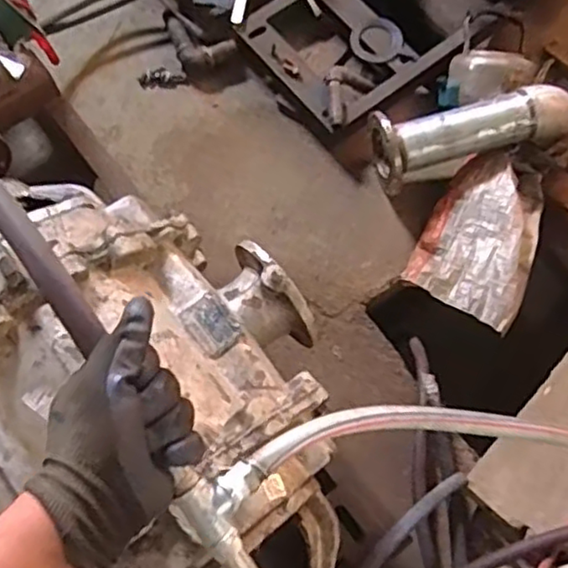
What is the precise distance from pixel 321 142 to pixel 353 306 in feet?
1.448

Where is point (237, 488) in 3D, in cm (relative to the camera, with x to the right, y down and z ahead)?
(-3.3, 14.5, 46.8)

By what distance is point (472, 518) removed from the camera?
1336mm

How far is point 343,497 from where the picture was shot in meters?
1.255

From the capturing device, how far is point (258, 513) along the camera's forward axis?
2.713 feet

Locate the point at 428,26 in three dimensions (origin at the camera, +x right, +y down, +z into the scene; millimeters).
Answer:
(394, -703, 1798)

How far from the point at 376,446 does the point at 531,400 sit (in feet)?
1.154

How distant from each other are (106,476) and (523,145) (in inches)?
56.91

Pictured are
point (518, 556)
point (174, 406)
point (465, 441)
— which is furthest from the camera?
point (465, 441)

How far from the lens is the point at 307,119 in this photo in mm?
1650

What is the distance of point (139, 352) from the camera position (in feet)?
1.432

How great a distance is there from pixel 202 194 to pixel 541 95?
808mm

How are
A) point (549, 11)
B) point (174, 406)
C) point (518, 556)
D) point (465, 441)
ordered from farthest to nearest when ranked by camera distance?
point (549, 11) > point (465, 441) > point (518, 556) > point (174, 406)

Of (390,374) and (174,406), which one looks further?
(390,374)

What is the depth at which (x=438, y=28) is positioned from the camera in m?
1.787

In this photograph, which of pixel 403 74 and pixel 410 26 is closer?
pixel 403 74

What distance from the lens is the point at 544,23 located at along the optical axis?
182.5 cm

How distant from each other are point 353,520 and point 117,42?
129.2cm

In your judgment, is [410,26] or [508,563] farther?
[410,26]

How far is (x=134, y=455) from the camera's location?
1.362 feet

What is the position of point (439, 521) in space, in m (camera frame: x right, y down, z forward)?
(0.306, 0.468, 1.300)

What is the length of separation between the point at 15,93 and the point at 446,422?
4.150 ft

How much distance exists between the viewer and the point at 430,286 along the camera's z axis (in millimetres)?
1471
